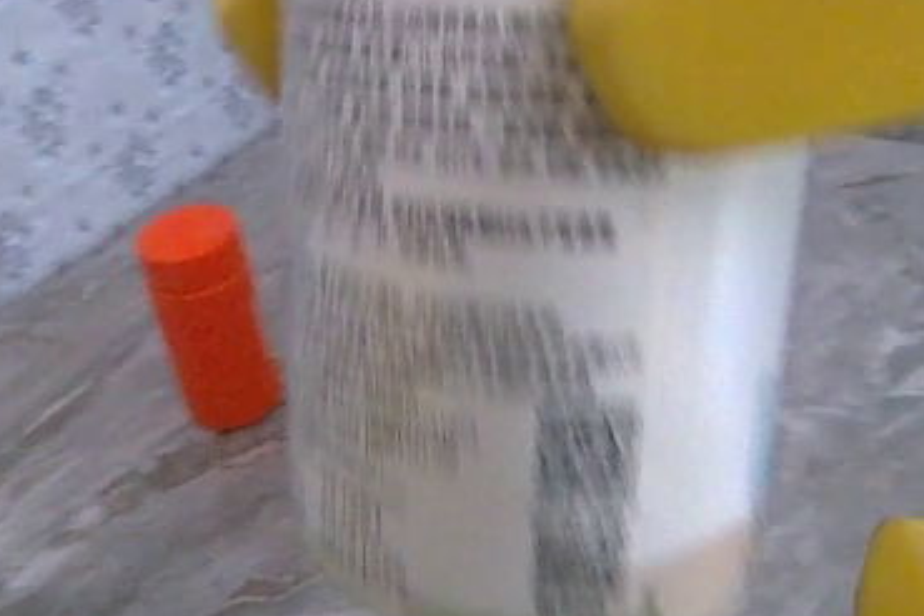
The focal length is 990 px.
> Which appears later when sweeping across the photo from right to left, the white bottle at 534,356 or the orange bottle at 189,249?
the orange bottle
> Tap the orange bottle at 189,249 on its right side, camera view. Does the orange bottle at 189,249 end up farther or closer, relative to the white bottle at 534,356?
farther
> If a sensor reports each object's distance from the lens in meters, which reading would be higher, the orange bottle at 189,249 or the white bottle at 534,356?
the orange bottle
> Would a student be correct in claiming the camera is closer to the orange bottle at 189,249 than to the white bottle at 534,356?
no
